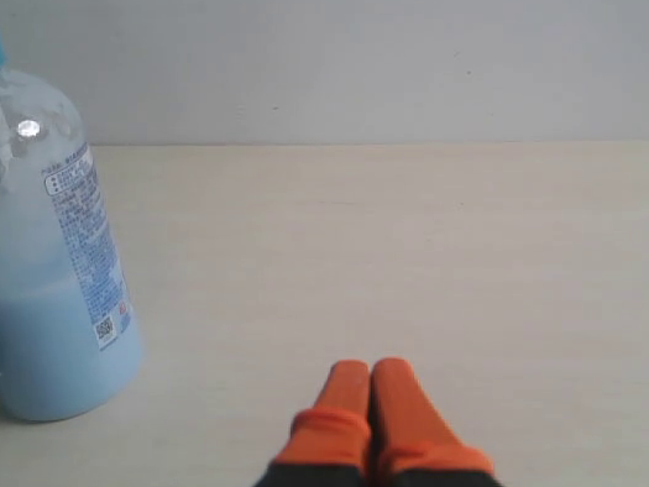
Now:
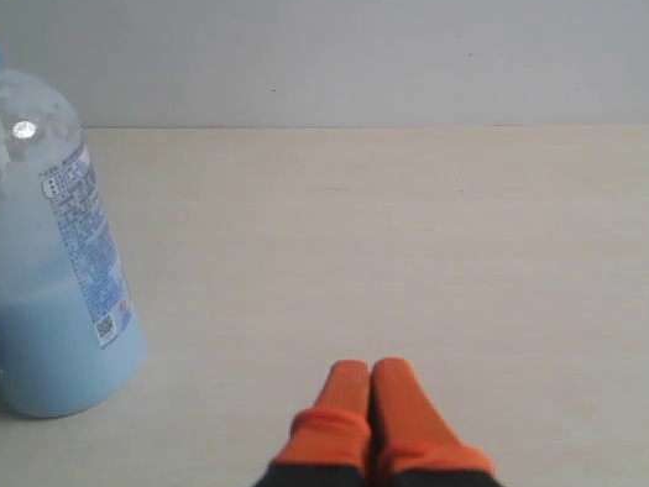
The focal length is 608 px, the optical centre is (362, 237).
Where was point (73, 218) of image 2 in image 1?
[75, 216]
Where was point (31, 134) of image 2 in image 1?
[35, 132]
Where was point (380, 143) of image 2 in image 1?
[379, 156]
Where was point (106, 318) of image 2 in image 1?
[106, 319]
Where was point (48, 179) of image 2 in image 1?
[51, 177]
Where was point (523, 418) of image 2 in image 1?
[523, 419]
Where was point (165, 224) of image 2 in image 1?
[165, 234]
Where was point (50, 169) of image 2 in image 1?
[53, 167]
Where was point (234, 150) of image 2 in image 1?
[234, 163]
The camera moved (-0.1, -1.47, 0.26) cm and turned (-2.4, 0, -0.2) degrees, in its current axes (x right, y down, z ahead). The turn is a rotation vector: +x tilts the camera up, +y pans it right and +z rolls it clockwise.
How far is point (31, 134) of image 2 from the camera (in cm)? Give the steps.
Same point in image 1: (35, 132)
Lens distortion: small
Corrected for the turn = (35, 132) rotated by (2.4, 0, 0.2) degrees = (33, 104)
Parallax in y = 104 - 134 = -30 px
Pixels from centre = 104 - 237 = -133 px
Depth = (focal length × move down - pixels from centre × move ahead) / parallax = (608 × (-1.47) - (-133) × 0.26) / (-30) = (-893.76 - (-34.58)) / (-30) = -859.18 / (-30) = 28.6 cm
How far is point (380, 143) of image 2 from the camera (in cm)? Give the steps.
Same point in image 1: (379, 156)
Lens distortion: small
Corrected for the turn = (379, 156) rotated by (2.4, 0, 0.2) degrees = (379, 130)
Parallax in y = 130 - 143 = -13 px
Pixels from centre = 130 - 237 = -107 px
Depth = (focal length × move down - pixels from centre × move ahead) / parallax = (608 × (-1.47) - (-107) × 0.26) / (-13) = (-893.76 - (-27.82)) / (-13) = -865.94 / (-13) = 66.6 cm
